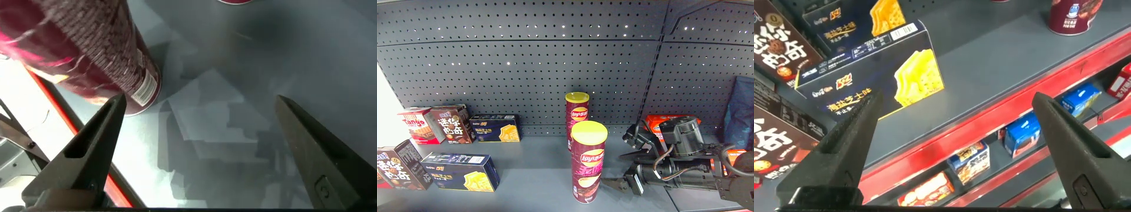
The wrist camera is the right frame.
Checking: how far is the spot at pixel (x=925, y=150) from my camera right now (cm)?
About 26.5cm.
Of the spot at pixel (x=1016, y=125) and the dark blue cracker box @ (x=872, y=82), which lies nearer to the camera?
The dark blue cracker box @ (x=872, y=82).
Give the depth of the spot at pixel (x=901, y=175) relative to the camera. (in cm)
About 27.0cm.
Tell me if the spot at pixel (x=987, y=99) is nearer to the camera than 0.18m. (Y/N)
N.
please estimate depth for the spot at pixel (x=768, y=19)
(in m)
About 0.293m.
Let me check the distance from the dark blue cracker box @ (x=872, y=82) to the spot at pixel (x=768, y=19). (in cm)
About 21.1cm.
